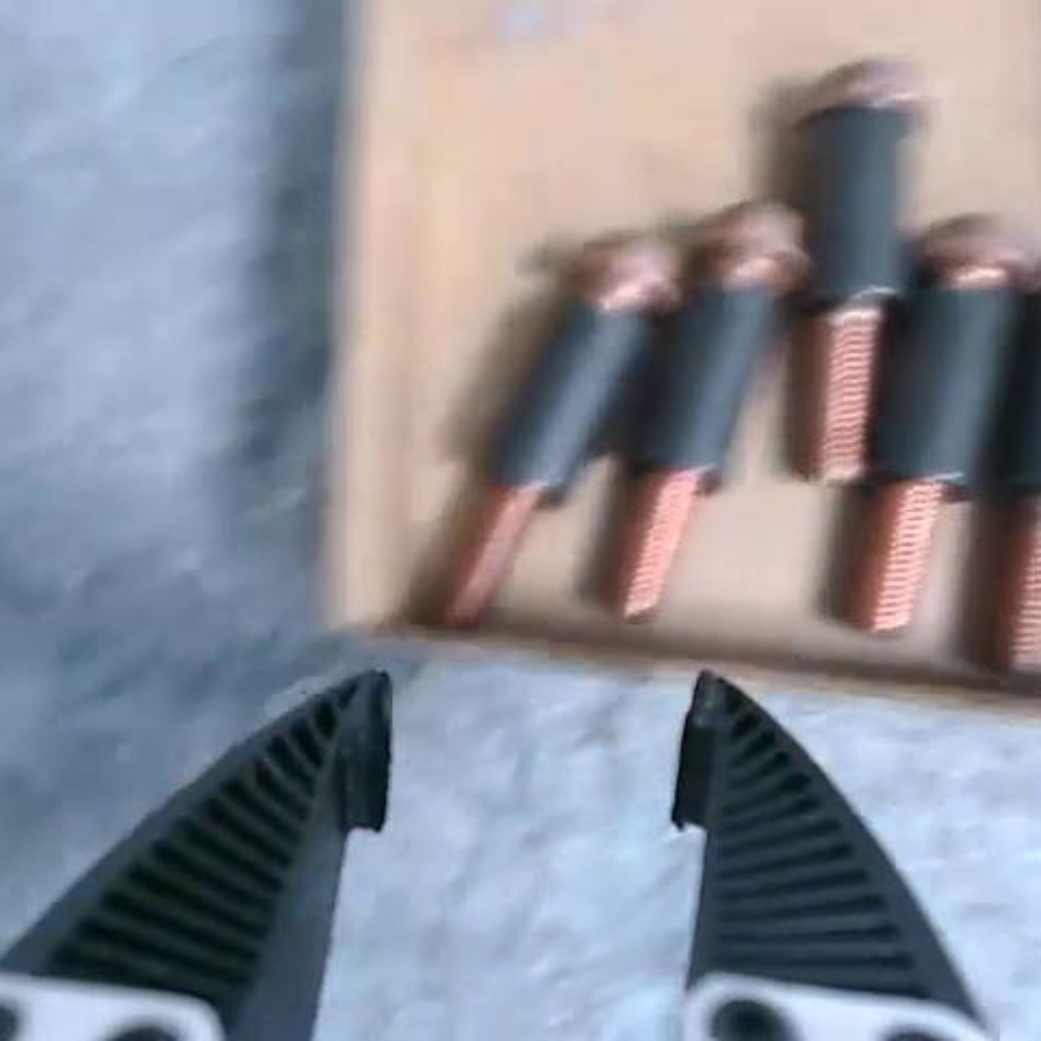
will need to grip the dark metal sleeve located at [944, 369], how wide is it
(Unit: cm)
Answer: 2.0 cm.
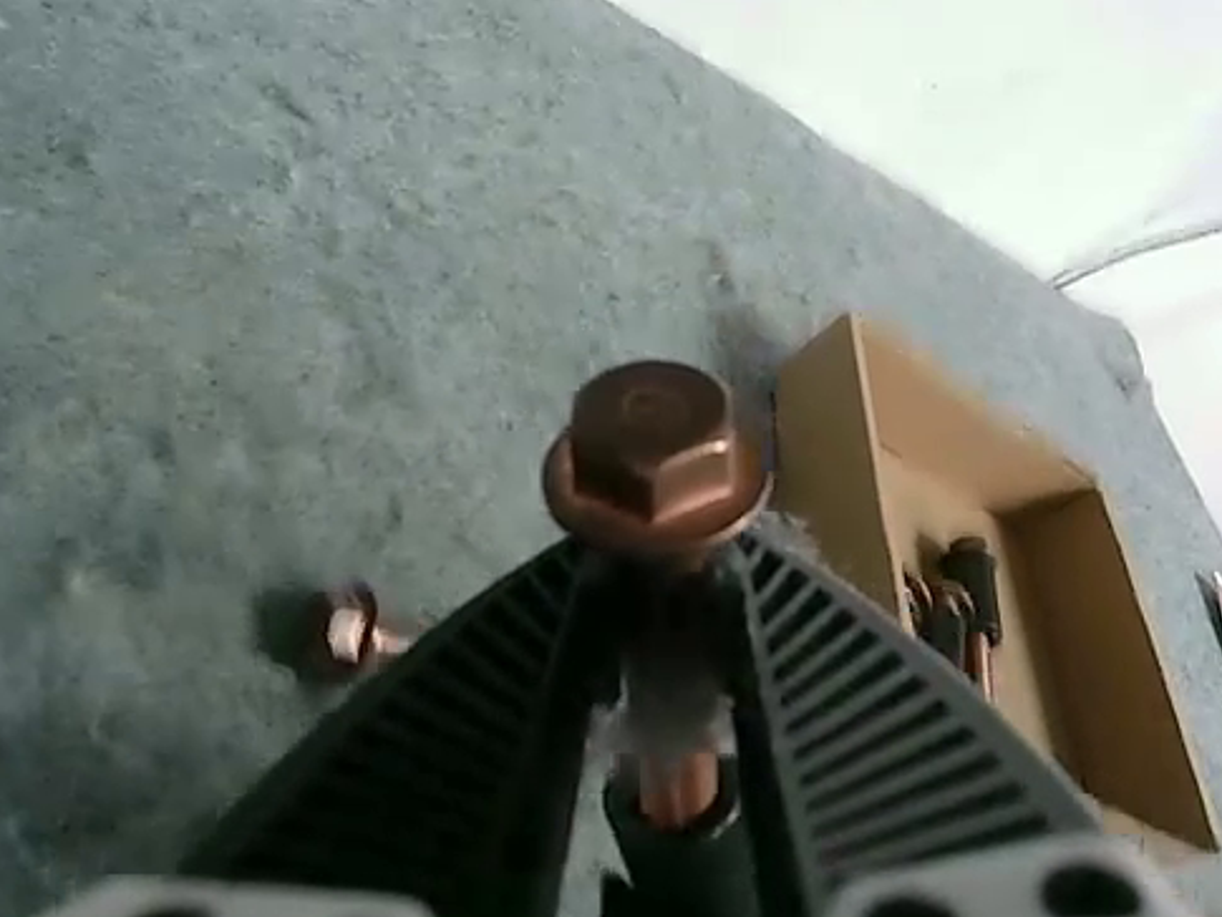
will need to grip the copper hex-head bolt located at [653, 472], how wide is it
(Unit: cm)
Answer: 1.9 cm.
